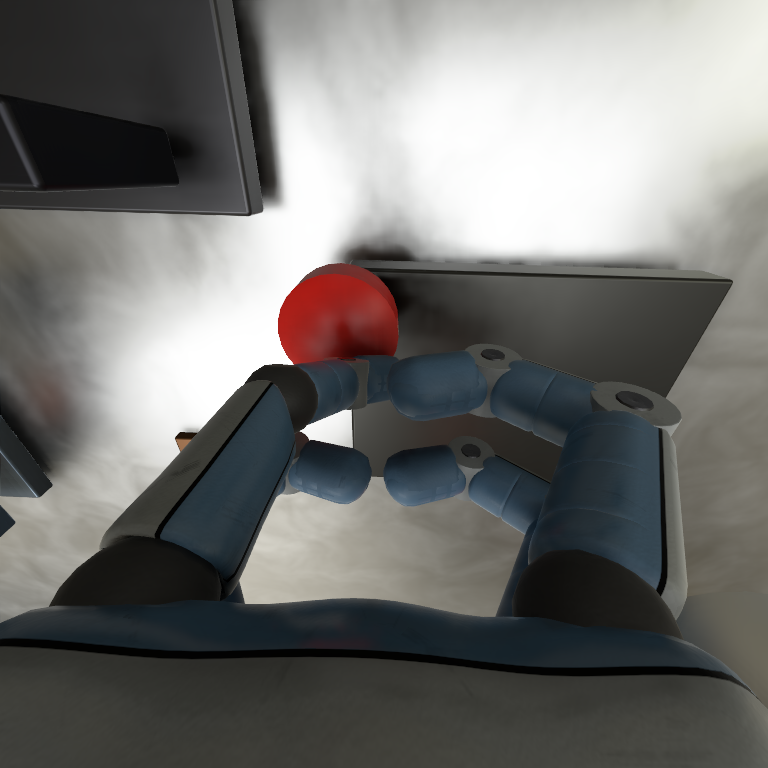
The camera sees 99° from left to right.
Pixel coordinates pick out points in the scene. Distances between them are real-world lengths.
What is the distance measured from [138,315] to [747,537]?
523mm

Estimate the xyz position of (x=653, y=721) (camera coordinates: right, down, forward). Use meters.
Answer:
(0.021, 0.027, 0.026)

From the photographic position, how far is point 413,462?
4.18 inches

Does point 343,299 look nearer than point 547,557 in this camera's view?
No

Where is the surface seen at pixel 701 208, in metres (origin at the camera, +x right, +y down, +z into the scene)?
(0.156, -0.086, 0.162)

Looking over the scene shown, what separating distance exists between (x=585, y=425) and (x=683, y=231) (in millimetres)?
170

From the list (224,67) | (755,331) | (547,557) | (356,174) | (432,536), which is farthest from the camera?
(432,536)

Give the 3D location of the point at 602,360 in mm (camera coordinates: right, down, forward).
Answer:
(116, -12, 174)

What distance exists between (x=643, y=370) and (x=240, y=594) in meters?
0.21

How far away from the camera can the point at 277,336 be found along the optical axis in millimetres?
204

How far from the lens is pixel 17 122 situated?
0.233 feet

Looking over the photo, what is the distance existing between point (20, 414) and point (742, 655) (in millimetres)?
388

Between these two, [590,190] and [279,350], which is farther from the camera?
[279,350]

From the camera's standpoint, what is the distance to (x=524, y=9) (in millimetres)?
128

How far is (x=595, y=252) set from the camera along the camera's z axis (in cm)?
17.4

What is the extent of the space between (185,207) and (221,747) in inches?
6.75

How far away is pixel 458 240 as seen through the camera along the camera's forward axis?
0.17m

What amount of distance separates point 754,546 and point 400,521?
331 millimetres

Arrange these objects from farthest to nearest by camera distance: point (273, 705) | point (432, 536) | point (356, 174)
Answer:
1. point (432, 536)
2. point (356, 174)
3. point (273, 705)

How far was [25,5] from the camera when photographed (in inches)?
4.31

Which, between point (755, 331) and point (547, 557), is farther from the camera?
point (755, 331)

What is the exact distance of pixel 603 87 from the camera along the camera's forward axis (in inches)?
5.47

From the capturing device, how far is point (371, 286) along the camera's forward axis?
125 mm
